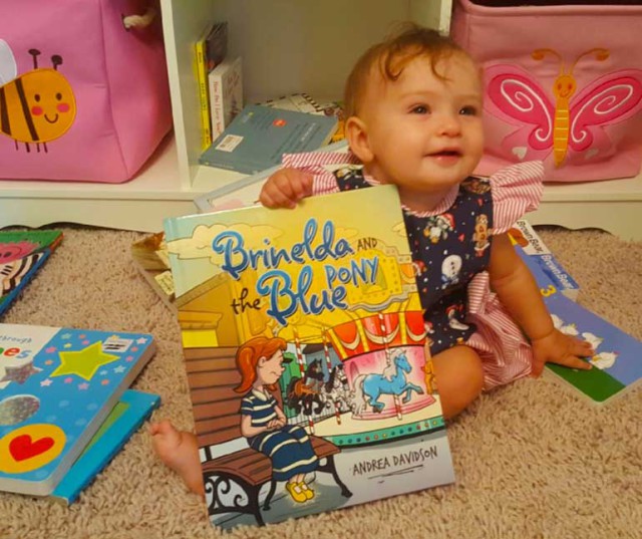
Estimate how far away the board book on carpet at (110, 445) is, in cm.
74.3
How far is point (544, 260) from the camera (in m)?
1.02
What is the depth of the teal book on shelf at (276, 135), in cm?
120.4
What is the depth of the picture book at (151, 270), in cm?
100.7
